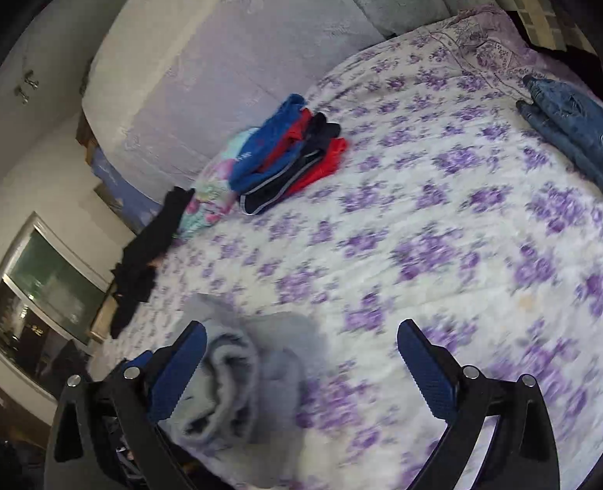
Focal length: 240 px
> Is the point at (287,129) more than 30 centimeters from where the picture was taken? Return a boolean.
True
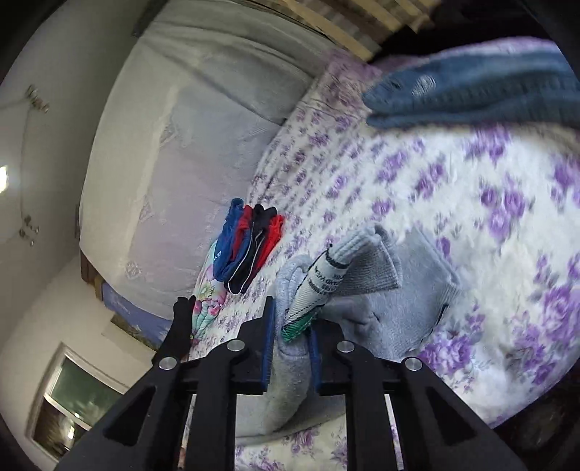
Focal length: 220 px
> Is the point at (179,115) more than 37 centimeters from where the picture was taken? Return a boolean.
True
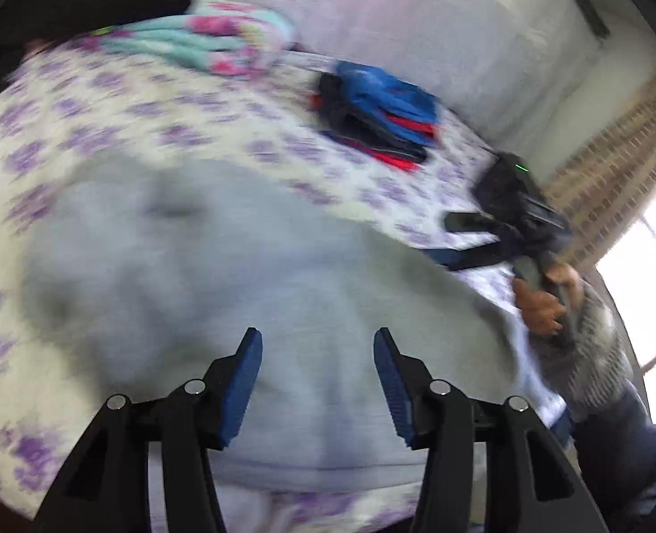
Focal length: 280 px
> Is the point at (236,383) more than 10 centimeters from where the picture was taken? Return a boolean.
False
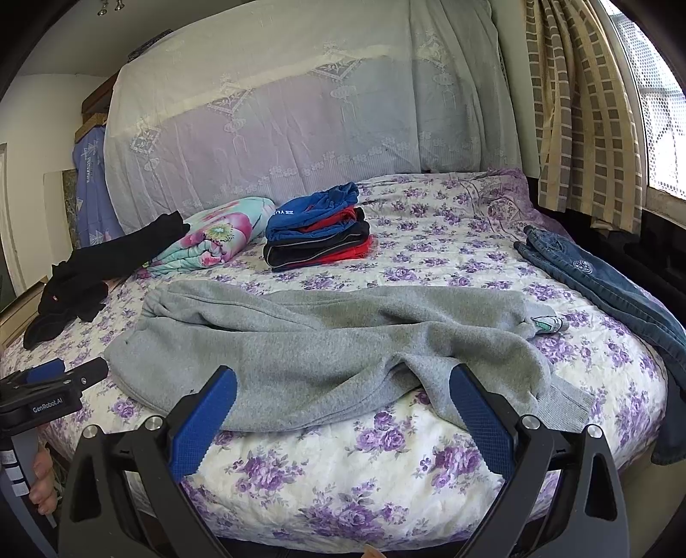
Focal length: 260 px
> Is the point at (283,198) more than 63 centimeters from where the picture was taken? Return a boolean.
True
